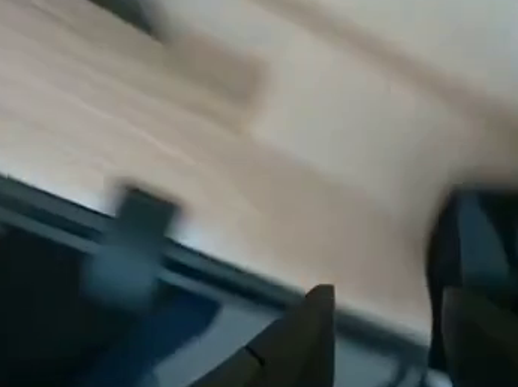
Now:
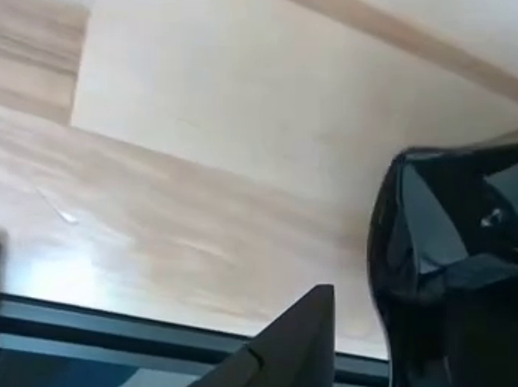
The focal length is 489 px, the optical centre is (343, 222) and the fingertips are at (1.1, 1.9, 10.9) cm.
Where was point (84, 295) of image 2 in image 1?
[220, 247]
